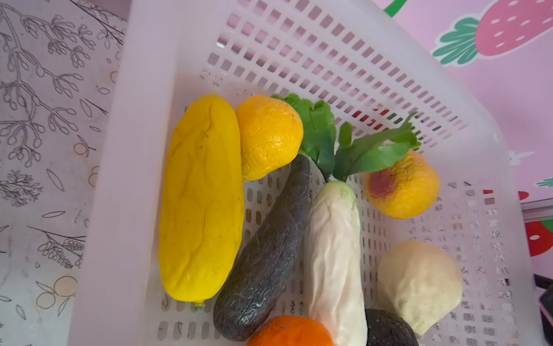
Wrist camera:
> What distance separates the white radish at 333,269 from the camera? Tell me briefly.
7.7 in, roughly.
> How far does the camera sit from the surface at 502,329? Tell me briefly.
Somewhere near 9.6 in.
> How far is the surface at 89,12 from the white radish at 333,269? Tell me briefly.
About 9.2 in apart.
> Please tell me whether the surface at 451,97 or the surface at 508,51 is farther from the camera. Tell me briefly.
The surface at 508,51 is the more distant one.
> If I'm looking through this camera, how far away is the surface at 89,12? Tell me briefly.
Its depth is about 7.6 in.
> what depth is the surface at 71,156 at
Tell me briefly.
6.3 in or so.
